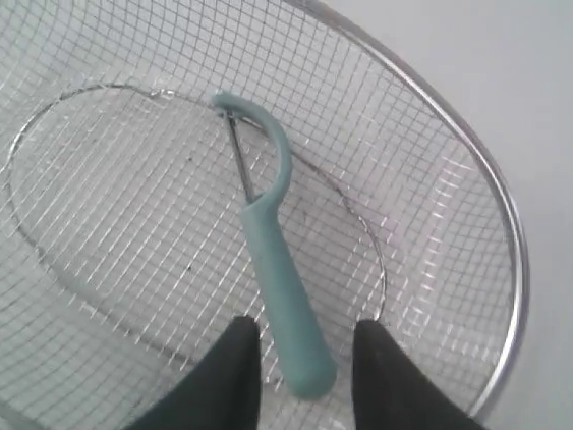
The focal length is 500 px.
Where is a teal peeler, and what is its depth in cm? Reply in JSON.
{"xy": [277, 275], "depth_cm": 24.0}
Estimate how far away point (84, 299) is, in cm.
25.5
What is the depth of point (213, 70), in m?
0.28
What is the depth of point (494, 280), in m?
0.25
